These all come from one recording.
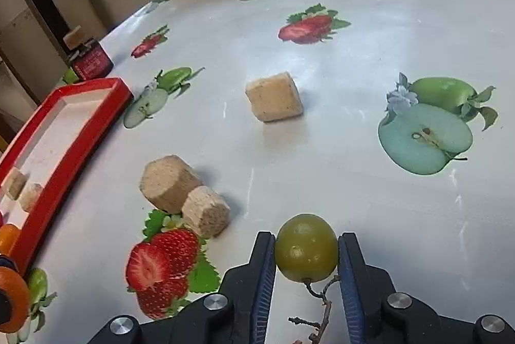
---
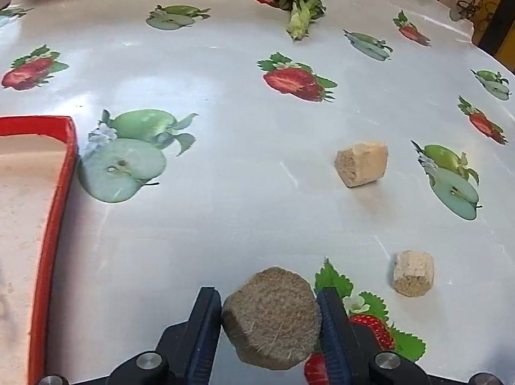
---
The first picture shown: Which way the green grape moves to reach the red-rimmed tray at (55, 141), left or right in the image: left.
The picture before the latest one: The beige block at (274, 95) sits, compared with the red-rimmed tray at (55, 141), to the right in the photo.
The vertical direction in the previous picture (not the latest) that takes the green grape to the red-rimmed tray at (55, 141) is up.
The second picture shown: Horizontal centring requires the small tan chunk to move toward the left.
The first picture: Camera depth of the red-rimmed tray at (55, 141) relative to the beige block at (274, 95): farther.
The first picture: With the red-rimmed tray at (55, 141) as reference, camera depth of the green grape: closer.
